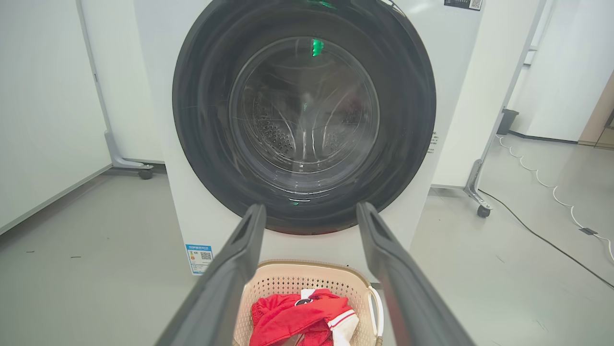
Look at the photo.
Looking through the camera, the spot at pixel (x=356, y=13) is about 31.9 centimetres away.
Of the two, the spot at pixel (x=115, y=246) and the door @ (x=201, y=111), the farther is the spot at pixel (x=115, y=246).
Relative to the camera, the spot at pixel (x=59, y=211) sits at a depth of 64.2 centimetres.
